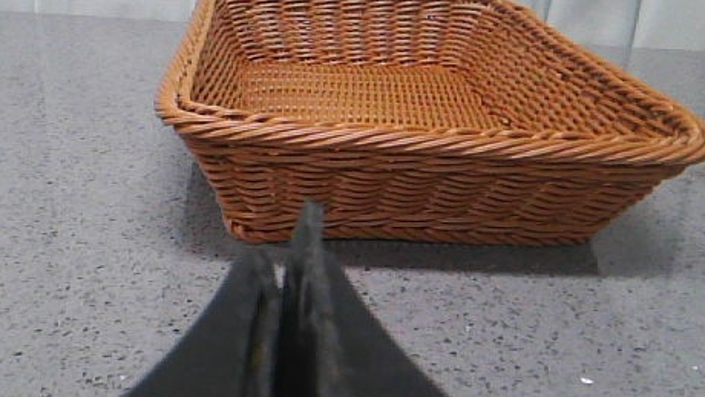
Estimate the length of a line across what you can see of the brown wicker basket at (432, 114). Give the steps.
Actual size ~ 23.8 cm
Opposite edges: (158, 113), (696, 117)
Apparent size = sqrt((696 - 158)**2 + (117 - 113)**2) = 538 px
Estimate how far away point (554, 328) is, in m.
0.294
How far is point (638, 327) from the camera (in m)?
0.299
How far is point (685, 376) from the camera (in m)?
0.271
